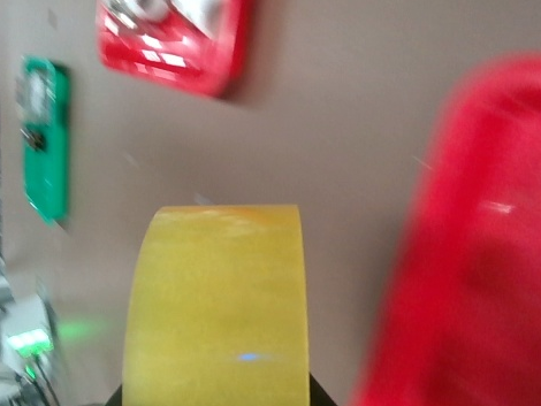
In this photo, does pixel (x=364, y=230) lie less than 48 cm from the point the shot was taken from? Write 1 for yes and 0 for no.
1

In this photo, does pixel (x=317, y=335) lie less than 15 cm from the point the shot was taken from? Write 1 for yes and 0 for no.
0

In this photo, does pixel (x=465, y=245) lie less than 35 cm from the point the shot was taken from? Write 1 for yes and 0 for no.
1

In this photo, does pixel (x=197, y=224) lie less than 8 cm from the point the shot was taken from? Write 1 for yes and 0 for no.
0

In this photo, does pixel (x=466, y=335) lie less than 10 cm from the point the shot was taken from? Write 1 for yes and 0 for no.
0

In this photo, does pixel (x=208, y=251) lie less than 20 cm from the point the shot was taken from? Write 1 for yes and 0 for no.
1

Pixel (x=406, y=367): more than 20 cm from the lens or not? Write 1 for yes and 0 for no.
1

